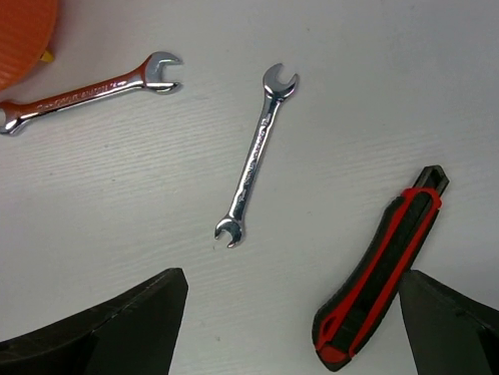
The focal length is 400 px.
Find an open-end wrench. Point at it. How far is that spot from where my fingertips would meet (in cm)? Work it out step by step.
Where the fingertips would meet: at (290, 278), depth ≈ 14.9 cm
Open-end wrench: at (145, 78), depth ≈ 28.3 cm
Ahead = object depth - fingertip depth = 28.3 - 14.9 = 13.4 cm
Right of the fingertips ≈ -10.4 cm
Down from the fingertips ≈ -12.5 cm
Distance = √(ahead² + right² + down²) = √(13.4² + (-10.4)² + (-12.5)²) = 21.1 cm
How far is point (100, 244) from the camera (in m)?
0.29
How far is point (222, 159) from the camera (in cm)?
28.7
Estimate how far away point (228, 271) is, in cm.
29.2
